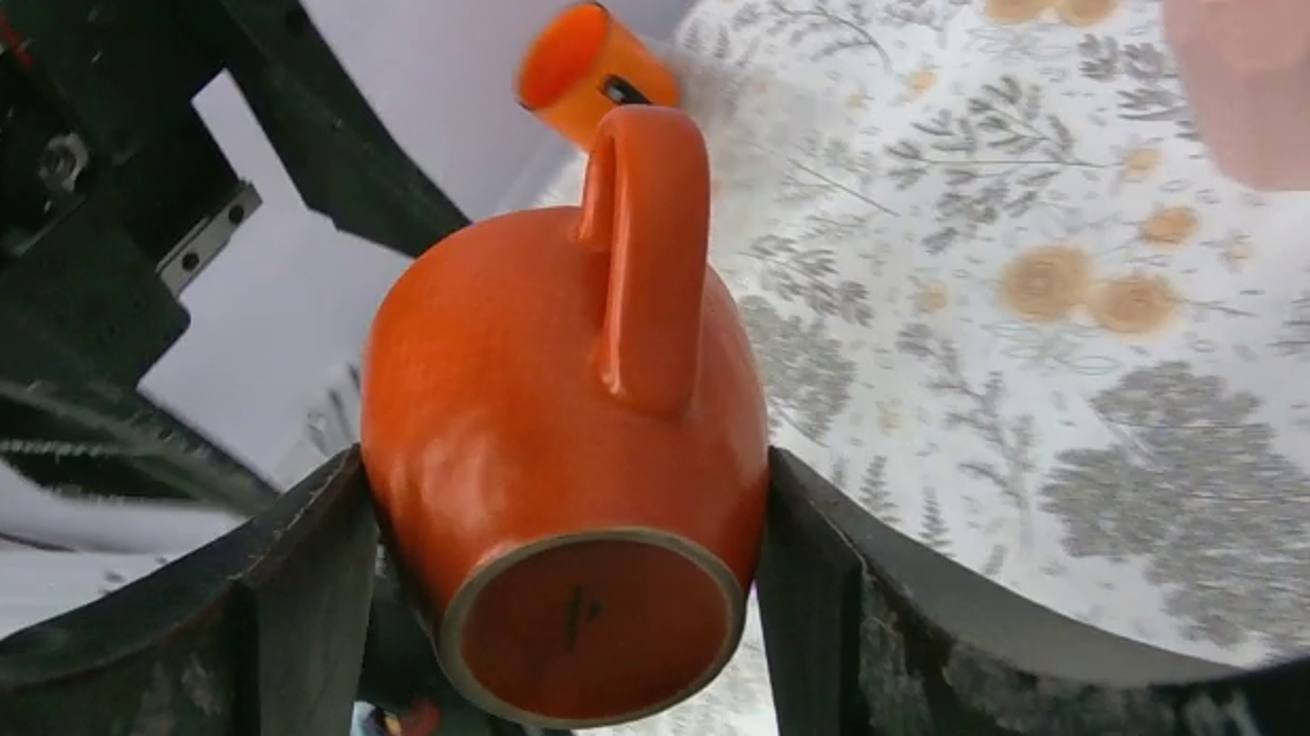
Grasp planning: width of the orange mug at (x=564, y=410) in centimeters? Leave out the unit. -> 5.4
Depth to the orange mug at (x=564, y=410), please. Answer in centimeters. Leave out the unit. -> 11.0
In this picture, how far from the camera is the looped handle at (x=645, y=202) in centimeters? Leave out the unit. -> 11.1
